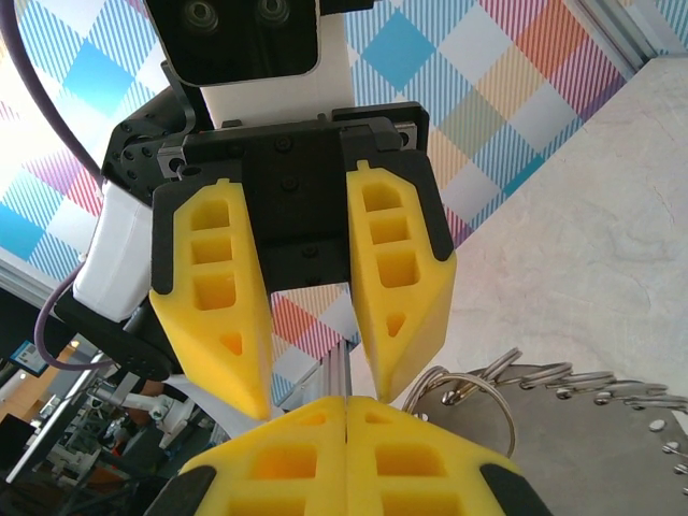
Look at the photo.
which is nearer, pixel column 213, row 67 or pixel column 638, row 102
pixel column 213, row 67

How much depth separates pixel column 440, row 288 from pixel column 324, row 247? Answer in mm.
57

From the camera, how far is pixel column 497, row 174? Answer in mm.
769

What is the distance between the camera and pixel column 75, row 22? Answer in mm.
651

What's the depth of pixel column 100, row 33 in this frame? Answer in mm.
658

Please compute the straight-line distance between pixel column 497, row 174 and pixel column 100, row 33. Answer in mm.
702

